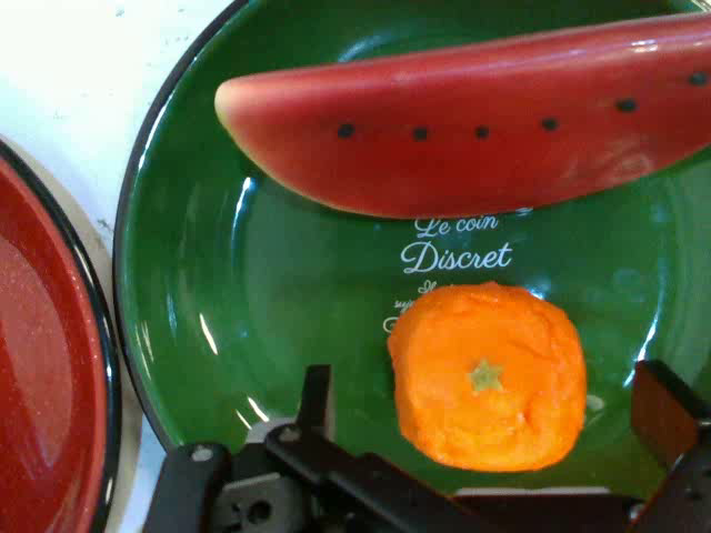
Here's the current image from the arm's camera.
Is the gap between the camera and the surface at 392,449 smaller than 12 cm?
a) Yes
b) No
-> b) No
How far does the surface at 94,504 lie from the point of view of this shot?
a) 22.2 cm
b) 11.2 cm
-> a) 22.2 cm
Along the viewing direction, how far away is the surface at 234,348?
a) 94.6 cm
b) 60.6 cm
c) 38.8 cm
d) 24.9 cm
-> d) 24.9 cm
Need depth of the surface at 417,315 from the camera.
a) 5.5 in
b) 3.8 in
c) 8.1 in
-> c) 8.1 in
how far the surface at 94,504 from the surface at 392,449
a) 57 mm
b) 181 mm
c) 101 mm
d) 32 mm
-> c) 101 mm
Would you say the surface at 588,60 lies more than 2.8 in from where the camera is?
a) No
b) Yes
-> b) Yes
